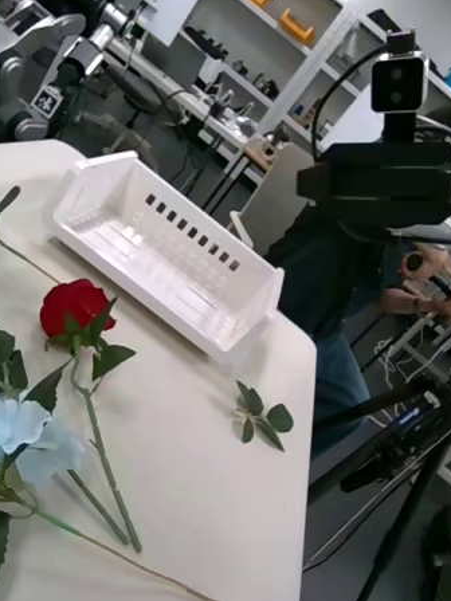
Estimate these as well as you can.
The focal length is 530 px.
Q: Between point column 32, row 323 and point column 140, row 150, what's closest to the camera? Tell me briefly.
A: The nearer one is point column 32, row 323.
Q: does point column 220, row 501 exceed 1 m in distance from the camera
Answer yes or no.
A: no
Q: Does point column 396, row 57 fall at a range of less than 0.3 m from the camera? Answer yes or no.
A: no
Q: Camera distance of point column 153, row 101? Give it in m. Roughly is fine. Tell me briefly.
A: That's 3.7 m.
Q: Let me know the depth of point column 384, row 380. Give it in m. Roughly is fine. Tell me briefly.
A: Around 3.8 m.
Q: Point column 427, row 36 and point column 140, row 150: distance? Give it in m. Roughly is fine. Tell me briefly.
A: I'd say 3.2 m.
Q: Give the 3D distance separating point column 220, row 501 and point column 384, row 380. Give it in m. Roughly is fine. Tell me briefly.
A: 3.4 m
